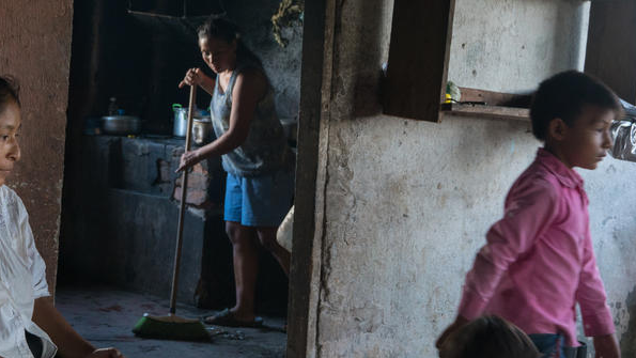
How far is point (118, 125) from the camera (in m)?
6.70
